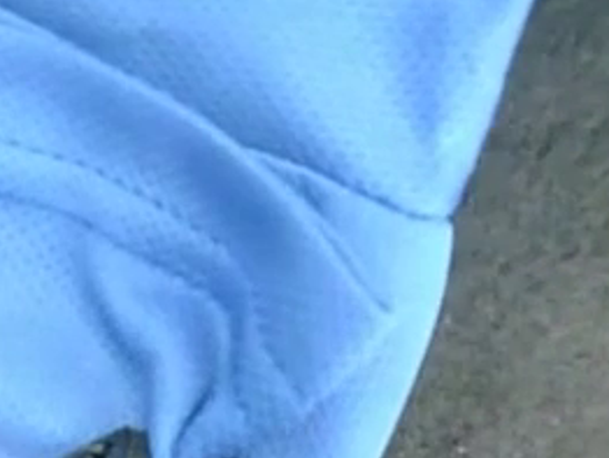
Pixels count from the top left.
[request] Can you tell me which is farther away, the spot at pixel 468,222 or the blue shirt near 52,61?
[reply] spot at pixel 468,222
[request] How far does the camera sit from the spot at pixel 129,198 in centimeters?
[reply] 13.9
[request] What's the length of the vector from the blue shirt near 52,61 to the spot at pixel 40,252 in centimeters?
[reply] 2.5
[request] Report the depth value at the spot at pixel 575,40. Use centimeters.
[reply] 15.2
